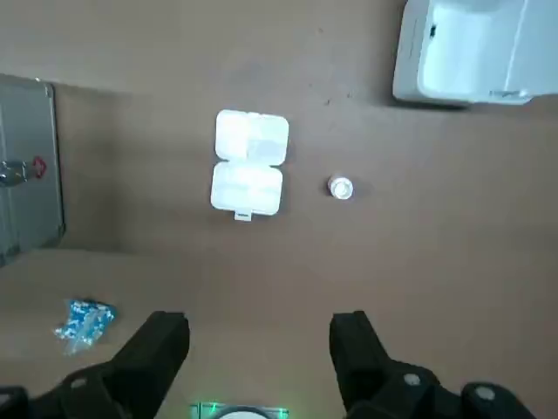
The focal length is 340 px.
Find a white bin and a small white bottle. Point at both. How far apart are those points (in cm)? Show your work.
White bin: pixel (462, 51), depth ≈ 49.7 cm
Small white bottle: pixel (341, 188), depth ≈ 50.6 cm
Gap in the image plane ≈ 27.1 cm
Depth gap = 50.6 − 49.7 = 0.9 cm
Straight-line distance = √(gap in the image plane² + depth gap²) = √(27.1² + 0.9²) = 27.1 cm
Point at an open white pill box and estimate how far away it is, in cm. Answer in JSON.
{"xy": [248, 163], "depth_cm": 53.1}
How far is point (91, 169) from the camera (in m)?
0.549
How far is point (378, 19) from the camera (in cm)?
49.1
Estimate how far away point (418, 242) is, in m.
0.579
